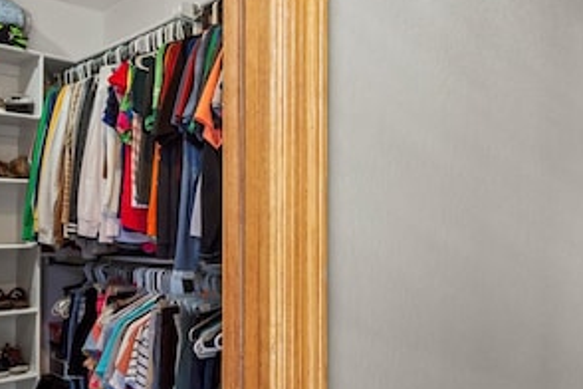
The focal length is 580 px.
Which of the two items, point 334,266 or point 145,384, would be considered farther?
point 145,384

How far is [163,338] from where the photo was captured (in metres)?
2.03

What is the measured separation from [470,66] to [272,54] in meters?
0.44

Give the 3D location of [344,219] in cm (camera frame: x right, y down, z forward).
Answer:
(7, 4, 79)

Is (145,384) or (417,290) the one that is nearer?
(417,290)

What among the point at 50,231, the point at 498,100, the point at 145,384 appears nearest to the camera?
the point at 498,100

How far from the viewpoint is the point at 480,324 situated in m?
1.01

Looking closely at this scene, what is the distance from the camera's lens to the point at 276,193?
0.72 m

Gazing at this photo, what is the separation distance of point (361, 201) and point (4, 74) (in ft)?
10.1

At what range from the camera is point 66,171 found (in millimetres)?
2655

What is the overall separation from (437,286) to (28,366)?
2.85m

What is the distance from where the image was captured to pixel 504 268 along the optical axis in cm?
108

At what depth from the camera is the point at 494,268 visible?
1.05 m

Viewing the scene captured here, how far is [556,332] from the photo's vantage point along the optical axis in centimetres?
121

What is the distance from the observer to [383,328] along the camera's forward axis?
2.73ft

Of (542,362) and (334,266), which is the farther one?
(542,362)

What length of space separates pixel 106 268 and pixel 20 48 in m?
1.23

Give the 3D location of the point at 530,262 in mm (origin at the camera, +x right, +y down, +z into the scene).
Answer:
(474, 139, 1148)

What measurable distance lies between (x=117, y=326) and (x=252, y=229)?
1740 mm

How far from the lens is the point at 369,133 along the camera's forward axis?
84 cm

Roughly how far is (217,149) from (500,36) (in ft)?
2.80

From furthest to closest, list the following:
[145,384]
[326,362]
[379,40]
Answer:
[145,384], [379,40], [326,362]

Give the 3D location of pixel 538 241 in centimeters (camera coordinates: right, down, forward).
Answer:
(50, 10, 118)
